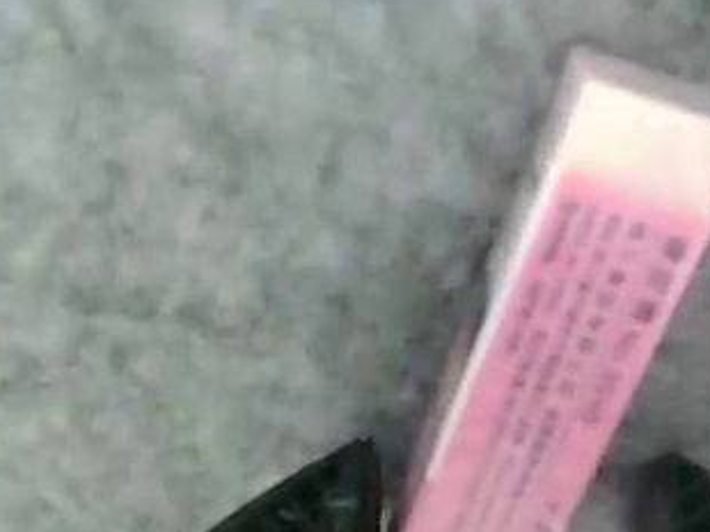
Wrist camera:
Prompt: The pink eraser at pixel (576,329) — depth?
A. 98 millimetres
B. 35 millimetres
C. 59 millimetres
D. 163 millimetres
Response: A. 98 millimetres

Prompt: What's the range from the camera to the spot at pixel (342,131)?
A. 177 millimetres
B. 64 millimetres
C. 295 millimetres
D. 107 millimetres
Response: D. 107 millimetres

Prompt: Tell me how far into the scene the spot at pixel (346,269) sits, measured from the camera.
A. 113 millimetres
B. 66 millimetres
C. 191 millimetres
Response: A. 113 millimetres

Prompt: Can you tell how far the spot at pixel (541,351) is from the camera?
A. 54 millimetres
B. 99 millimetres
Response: B. 99 millimetres

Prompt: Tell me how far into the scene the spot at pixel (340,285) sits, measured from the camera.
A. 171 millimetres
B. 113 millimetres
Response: B. 113 millimetres

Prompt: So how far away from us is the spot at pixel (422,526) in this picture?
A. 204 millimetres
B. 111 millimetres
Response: B. 111 millimetres

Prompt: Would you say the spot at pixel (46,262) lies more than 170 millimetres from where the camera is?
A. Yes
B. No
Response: B. No

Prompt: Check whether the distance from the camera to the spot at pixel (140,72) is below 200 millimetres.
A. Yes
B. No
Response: A. Yes

